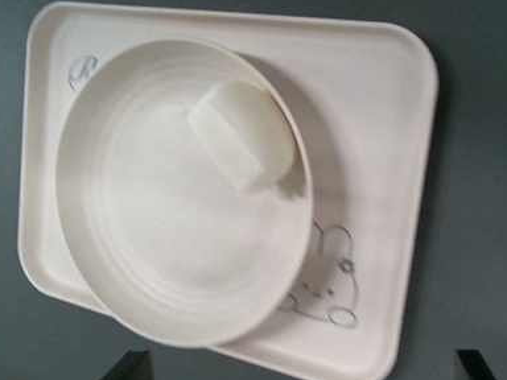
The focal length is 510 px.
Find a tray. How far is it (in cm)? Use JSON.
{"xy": [357, 81], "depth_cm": 30.5}
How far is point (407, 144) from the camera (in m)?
0.298
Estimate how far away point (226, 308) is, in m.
0.351
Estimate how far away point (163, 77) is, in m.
0.349
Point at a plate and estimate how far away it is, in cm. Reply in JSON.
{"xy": [189, 257], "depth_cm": 35.8}
